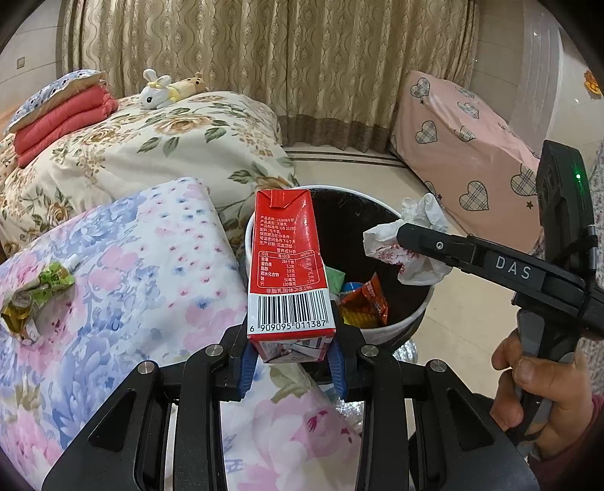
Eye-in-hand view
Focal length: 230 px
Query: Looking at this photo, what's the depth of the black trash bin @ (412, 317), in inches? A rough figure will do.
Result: 7 inches
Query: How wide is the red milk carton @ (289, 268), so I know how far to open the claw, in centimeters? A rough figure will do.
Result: 3 centimeters
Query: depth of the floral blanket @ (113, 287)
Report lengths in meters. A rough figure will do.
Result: 0.20 meters
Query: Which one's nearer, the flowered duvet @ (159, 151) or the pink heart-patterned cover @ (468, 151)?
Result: The flowered duvet
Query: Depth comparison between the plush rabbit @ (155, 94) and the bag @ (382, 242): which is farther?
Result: The plush rabbit
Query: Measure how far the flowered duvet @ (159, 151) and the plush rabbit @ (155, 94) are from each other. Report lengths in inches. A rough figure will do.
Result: 17 inches
